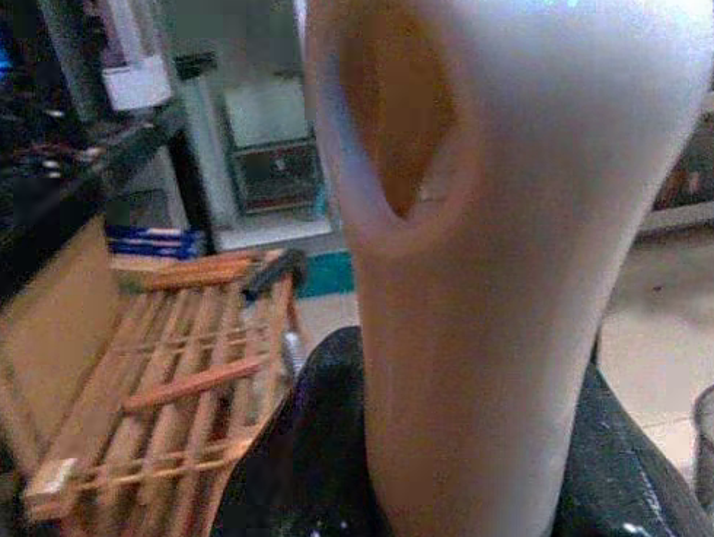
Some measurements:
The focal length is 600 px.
What is the direct line distance between pixel (177,296) and the broom handle at pixel (504,237) (centimeters)? No need to be exact. Just the number.
102

What is the direct line distance between pixel (133,0) and pixel (47,126) (centimeters)? No need to be exact. Just the number.
55

What is the direct line distance between pixel (494,510) and pixel (93,48) (centimeters)? No need to be exact. Just the number.
121

What is the direct line distance between pixel (701,457) and pixel (169,355) (centimeters)? No need to be exact. Just the number.
78

Guess how far the broom handle at pixel (504,237) is from the lens. In centimeters, please. No need to be exact. Just the number.
5

